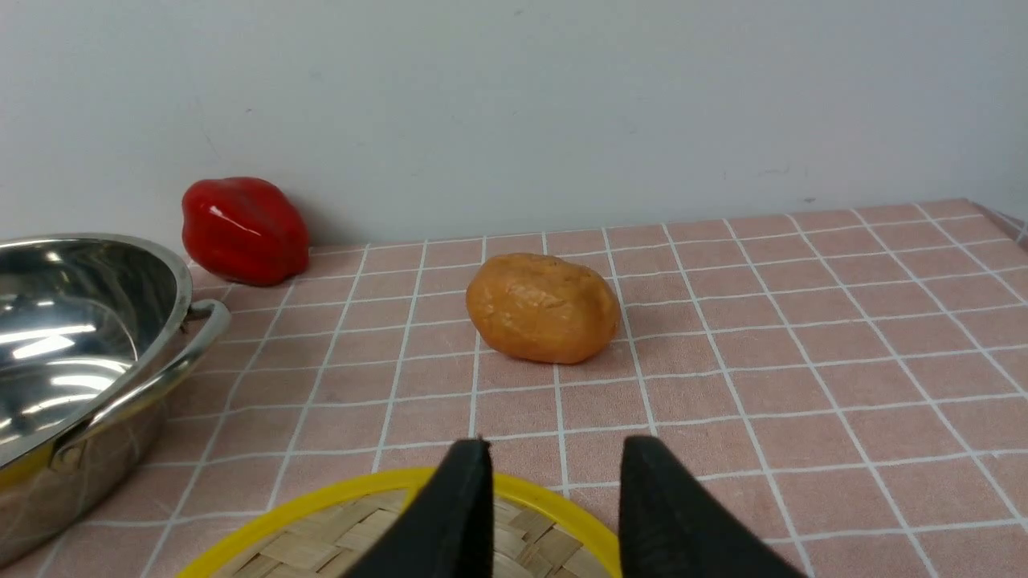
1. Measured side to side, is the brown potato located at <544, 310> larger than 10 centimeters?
No
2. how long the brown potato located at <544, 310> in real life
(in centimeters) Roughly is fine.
8 centimeters
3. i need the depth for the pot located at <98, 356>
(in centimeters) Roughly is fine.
42 centimeters
